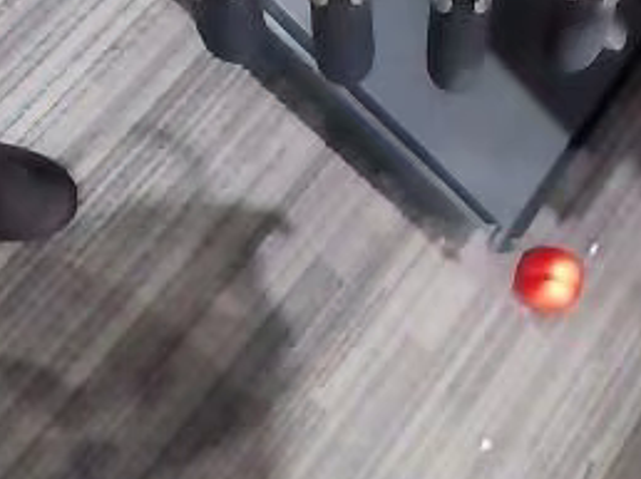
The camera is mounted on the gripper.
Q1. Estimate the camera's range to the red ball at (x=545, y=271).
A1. 70.9cm.

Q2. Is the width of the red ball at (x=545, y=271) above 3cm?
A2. Yes.

